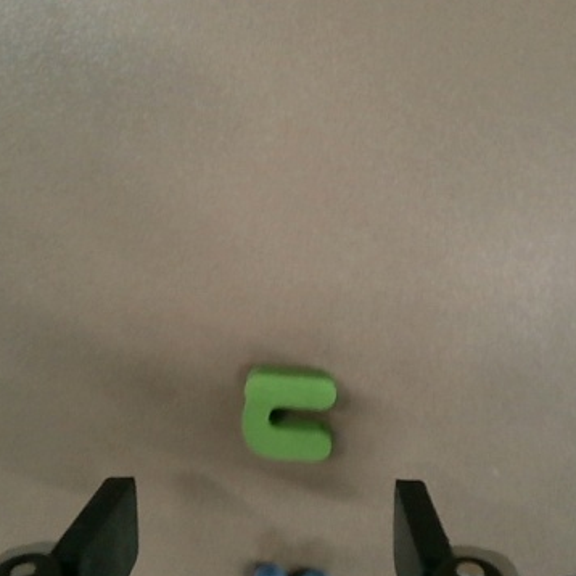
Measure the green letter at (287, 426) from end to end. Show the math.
True span: about 2.5 cm
Edges: (284, 461), (293, 367)
Span in pixels = sqrt((293 - 284)^2 + (461 - 367)^2) = 94 px
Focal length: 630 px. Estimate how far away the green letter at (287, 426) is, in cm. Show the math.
Depth = focal length * true span / span in pixels = 630 * 2.5 / 94 = 16.8 cm
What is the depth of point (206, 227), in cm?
16.3
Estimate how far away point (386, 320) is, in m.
0.168
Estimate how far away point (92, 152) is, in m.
0.159
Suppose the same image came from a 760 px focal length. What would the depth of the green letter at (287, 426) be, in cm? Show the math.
Depth = focal length * true span / span in pixels = 760 * 2.5 / 94 = 20.2 cm
